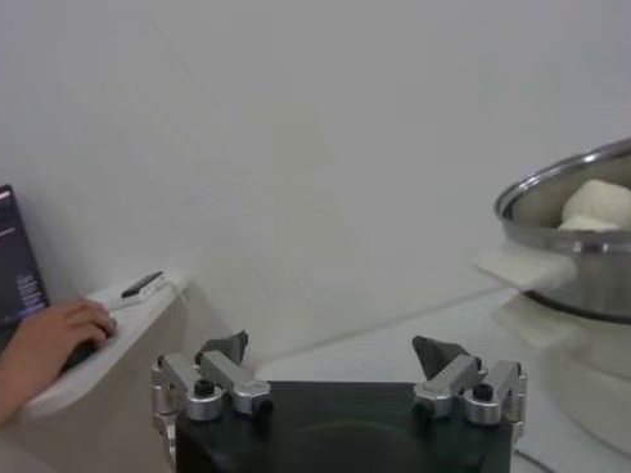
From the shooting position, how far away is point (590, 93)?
623mm

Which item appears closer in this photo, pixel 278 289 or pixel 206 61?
pixel 206 61

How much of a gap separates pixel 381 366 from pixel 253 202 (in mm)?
331

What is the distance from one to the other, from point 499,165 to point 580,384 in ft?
1.25

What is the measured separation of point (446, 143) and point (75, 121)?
605mm

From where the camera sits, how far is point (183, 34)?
25.58 inches

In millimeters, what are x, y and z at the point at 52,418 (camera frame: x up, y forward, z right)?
(-364, 838, -529)

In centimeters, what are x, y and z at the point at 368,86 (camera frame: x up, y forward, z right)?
(23.0, 64.9, 8.1)

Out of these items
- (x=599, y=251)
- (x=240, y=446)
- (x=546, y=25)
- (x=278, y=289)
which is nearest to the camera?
(x=240, y=446)

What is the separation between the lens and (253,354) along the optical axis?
30.46 inches

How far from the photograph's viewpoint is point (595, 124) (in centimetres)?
63.3

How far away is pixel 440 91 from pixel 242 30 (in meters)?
0.32

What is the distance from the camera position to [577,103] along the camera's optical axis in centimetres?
62.8

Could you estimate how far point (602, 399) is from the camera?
0.36 meters

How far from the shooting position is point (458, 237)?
697 mm

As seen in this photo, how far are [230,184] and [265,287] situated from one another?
18.7cm

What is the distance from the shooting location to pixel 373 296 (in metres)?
0.73

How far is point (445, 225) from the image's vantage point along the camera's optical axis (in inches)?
27.33

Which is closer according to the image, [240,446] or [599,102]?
[240,446]

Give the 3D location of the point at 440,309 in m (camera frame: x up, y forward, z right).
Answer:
(-0.124, 0.721, 0.213)

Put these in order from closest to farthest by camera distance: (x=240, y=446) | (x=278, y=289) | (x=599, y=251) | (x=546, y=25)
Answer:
(x=240, y=446) → (x=599, y=251) → (x=546, y=25) → (x=278, y=289)

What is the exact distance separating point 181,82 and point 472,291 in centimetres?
58.7
